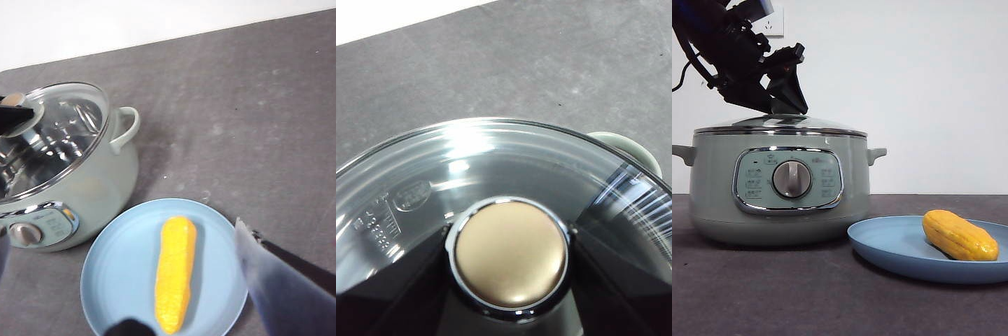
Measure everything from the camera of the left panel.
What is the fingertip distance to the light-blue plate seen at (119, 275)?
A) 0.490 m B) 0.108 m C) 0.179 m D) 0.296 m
D
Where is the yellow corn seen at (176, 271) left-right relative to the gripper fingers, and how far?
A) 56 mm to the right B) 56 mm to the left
A
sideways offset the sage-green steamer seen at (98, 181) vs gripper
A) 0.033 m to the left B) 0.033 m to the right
A
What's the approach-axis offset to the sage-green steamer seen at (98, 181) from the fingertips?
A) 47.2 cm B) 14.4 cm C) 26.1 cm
C
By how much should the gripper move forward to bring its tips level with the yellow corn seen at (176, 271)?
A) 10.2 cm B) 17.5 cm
B
